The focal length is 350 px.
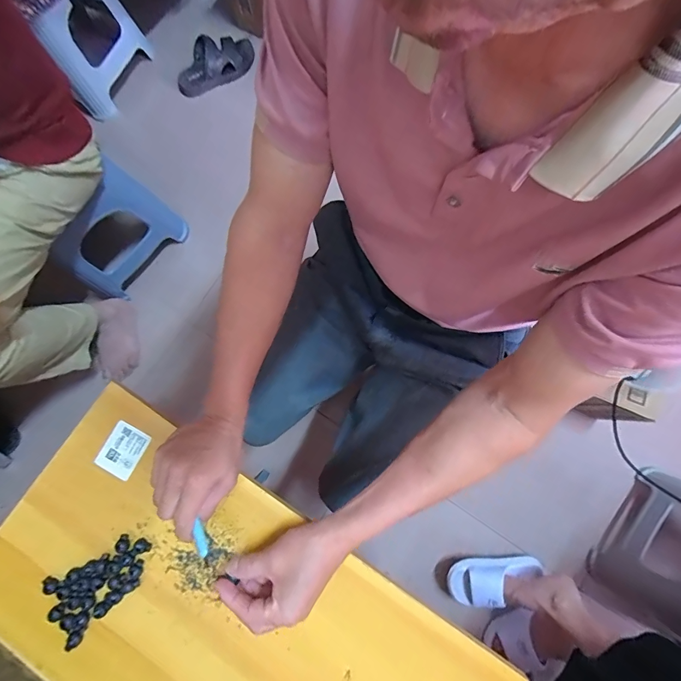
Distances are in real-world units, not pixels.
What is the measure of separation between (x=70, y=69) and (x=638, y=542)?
1823 millimetres

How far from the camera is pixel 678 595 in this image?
664mm

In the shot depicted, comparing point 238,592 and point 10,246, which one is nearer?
point 238,592

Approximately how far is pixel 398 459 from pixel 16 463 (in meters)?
1.08

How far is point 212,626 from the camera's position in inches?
15.90

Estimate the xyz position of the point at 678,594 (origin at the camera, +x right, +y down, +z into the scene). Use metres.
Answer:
(0.634, 0.476, 0.665)

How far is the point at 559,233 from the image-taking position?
244 mm

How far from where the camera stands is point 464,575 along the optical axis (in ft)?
2.62

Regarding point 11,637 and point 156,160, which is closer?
point 11,637

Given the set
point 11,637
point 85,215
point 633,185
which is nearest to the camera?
point 633,185

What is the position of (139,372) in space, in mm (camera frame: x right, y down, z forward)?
(-533, 85, 942)

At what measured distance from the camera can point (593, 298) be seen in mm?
244

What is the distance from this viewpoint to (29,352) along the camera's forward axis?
25.52 inches

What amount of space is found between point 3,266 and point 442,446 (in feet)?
2.37

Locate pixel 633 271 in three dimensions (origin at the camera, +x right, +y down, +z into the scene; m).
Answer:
(0.179, -0.042, 0.217)

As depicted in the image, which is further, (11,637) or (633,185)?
(11,637)

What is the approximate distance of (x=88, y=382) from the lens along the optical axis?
93.6 centimetres

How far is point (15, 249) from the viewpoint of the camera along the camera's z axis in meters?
0.59

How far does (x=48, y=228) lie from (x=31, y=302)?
0.17m

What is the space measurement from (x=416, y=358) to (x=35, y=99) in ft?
2.45

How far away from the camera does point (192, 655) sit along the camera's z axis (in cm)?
39.8

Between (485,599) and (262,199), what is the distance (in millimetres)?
900

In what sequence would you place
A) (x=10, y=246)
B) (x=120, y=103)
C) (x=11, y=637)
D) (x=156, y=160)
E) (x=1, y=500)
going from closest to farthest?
(x=11, y=637), (x=10, y=246), (x=1, y=500), (x=120, y=103), (x=156, y=160)
